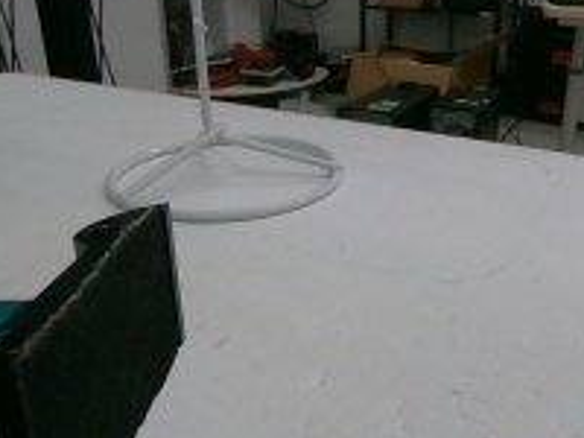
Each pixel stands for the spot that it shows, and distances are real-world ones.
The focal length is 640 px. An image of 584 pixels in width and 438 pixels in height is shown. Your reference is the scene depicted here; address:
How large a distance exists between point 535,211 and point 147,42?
228.0 centimetres

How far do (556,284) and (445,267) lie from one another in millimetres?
47

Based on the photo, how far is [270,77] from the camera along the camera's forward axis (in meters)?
2.81

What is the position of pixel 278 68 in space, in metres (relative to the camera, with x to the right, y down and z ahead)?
(-0.049, -0.670, 2.853)

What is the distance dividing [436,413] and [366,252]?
0.355 ft

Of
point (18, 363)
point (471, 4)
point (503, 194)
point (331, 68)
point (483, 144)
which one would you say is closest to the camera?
point (18, 363)

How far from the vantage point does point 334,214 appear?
33.2 cm

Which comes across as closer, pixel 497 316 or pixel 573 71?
pixel 497 316

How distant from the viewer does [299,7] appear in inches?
135.16

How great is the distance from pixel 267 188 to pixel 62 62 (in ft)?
3.25

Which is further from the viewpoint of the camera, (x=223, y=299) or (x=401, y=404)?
(x=223, y=299)

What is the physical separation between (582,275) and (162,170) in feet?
0.81

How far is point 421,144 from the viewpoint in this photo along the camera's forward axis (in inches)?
17.10

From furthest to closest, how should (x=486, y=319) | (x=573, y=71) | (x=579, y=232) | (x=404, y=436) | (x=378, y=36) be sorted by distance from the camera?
1. (x=378, y=36)
2. (x=573, y=71)
3. (x=579, y=232)
4. (x=486, y=319)
5. (x=404, y=436)

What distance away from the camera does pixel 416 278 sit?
10.46 inches

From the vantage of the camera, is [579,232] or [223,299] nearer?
[223,299]

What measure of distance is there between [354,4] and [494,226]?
10.625ft

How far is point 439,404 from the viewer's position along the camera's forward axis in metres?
0.19

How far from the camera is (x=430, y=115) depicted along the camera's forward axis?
178.0 cm

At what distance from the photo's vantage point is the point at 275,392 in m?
0.20

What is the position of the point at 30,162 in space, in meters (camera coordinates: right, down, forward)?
(-0.164, -0.036, 0.427)

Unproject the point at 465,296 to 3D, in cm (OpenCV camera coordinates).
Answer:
(7.1, 3.1, 25.0)

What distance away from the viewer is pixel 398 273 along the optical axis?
270 millimetres
